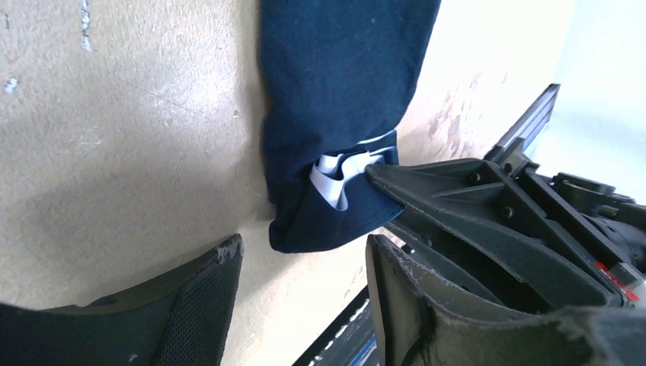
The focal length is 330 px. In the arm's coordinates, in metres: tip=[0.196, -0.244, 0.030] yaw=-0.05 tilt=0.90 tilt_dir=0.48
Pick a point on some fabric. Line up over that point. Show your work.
Fabric: at (343, 46)
Spot straight below the gripper: (310, 241)
Gap right in the image ≈ 0.028 m
Gap up in the image ≈ 0.081 m
Image right, in the arm's axes = (cos(yaw), sin(yaw)) = (cos(-0.05), sin(-0.05)) = (0.999, -0.050)
Image up, in the arm's axes = (-sin(yaw), cos(yaw)) = (0.050, 0.999)
Move = gap right × image right + gap up × image up = 0.028 × (0.999, -0.050) + 0.081 × (0.050, 0.999) = (0.032, 0.080) m
Goal = tip + move = (0.196, -0.244) + (0.032, 0.080) = (0.228, -0.164) m
Distance to move = √(0.032² + 0.080²) = 0.086 m
Lined up to begin with (within 0.02 m)? 0.086 ≥ 0.02, so no
